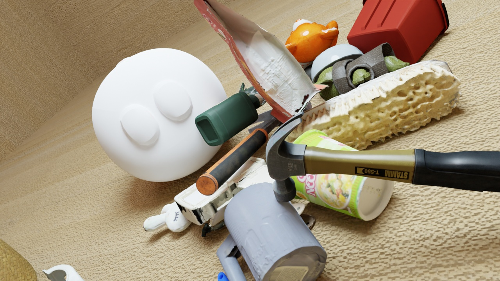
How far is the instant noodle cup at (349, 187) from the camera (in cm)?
44.5
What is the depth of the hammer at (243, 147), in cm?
60.2
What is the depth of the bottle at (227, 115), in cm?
63.9
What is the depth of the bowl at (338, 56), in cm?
69.1
